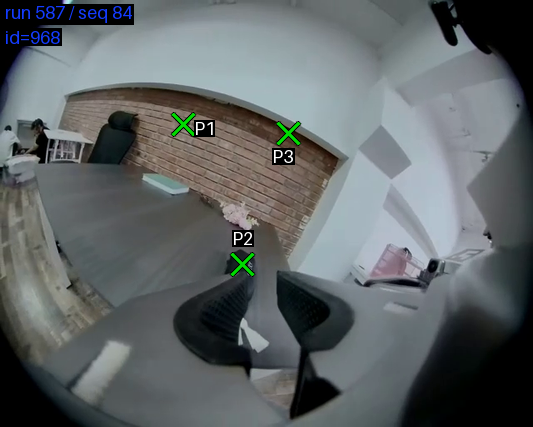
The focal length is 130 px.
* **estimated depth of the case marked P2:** 271 millimetres
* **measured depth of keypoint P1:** 732 millimetres
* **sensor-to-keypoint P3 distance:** 800 millimetres
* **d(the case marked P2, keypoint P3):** 883 millimetres
